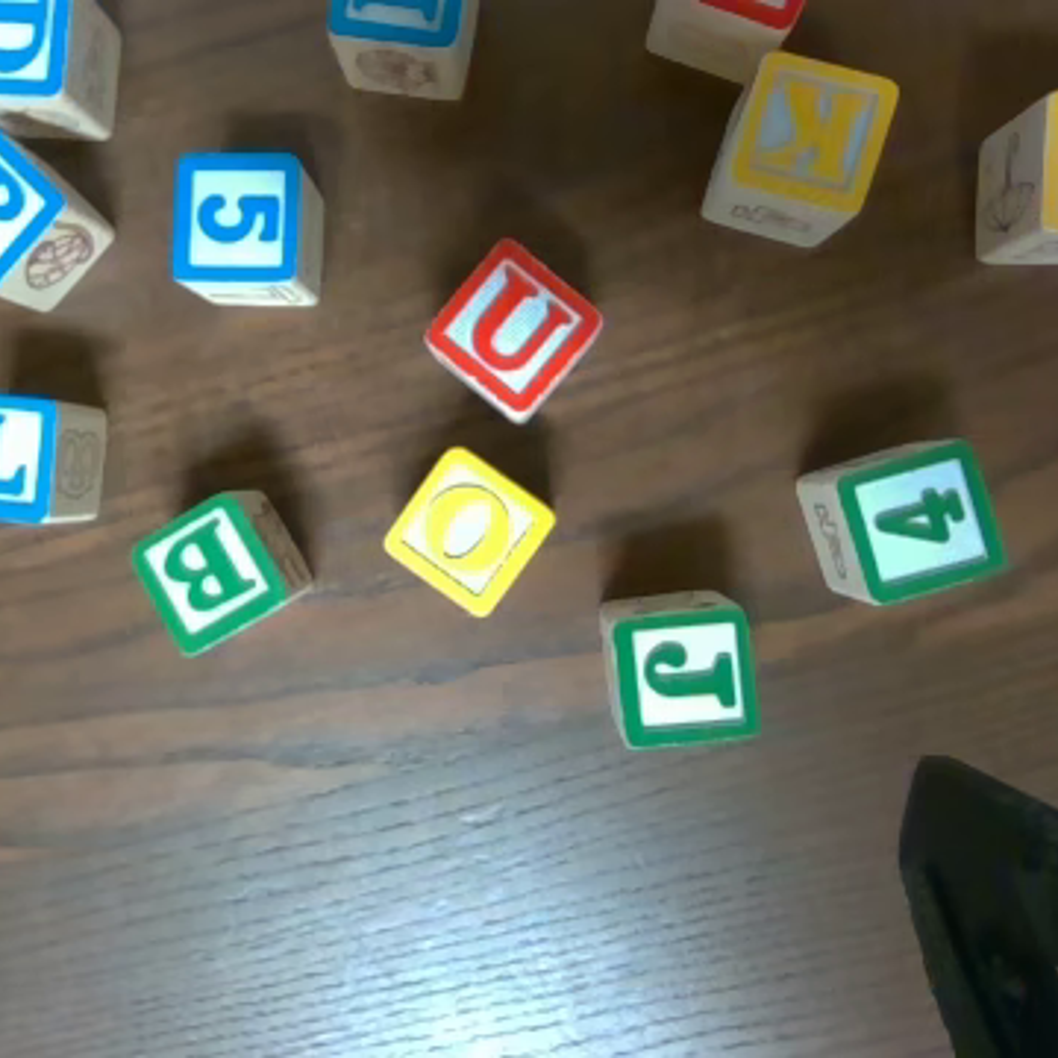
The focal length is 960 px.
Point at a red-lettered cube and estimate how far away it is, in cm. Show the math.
Position in the image: (515, 327)
Endpoints: (471, 384), (557, 280)
Size in pixels = sqrt((557 - 471)^2 + (384 - 280)^2) = 135 px
Real size ≈ 3.0 cm
Distance from the camera = focal length * real size / size in pixels = 960 * 3.0 / 135 = 21.3 cm
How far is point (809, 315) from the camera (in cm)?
24.0
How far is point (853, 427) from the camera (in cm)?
23.9
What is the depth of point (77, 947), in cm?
26.7
